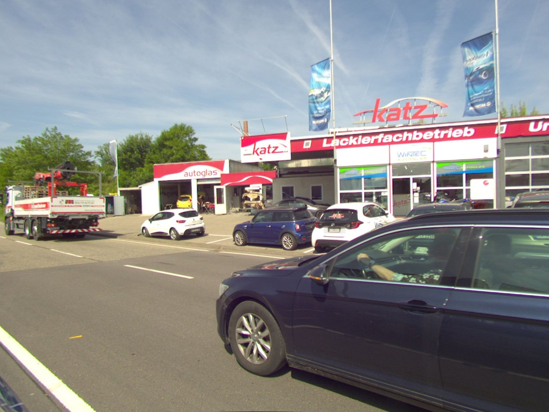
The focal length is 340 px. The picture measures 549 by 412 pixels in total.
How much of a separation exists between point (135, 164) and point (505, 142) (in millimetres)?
40725

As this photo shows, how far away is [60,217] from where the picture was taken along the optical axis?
1453 centimetres

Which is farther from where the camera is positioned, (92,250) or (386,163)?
(386,163)

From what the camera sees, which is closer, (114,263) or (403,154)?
(114,263)

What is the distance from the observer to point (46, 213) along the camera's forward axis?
51.1 feet

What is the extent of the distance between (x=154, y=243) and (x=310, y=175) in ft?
50.0

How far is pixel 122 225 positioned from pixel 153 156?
19121 mm

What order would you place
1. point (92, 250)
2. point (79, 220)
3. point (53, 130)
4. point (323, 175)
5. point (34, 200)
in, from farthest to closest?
1. point (53, 130)
2. point (323, 175)
3. point (34, 200)
4. point (79, 220)
5. point (92, 250)

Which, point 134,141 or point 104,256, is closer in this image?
point 104,256

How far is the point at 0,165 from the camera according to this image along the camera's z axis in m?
58.8

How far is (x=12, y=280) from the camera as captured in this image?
7.13 meters

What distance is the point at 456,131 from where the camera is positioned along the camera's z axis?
56.0 feet

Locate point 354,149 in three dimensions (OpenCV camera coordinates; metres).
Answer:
(4.25, -2.92, 18.41)

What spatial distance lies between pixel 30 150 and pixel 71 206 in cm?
3958

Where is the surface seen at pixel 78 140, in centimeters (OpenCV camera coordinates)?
(-2873, -939, 4900)

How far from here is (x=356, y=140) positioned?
18342 mm

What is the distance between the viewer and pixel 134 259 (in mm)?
10682

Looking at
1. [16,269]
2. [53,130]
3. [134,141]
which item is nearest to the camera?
[16,269]

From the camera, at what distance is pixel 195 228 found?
16.3 meters

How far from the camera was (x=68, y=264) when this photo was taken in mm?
9567

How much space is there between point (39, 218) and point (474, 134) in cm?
2157

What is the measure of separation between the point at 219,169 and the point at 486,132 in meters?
20.8

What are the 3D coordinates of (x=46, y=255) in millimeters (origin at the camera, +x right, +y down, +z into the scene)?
(-7845, 1659, 11435)
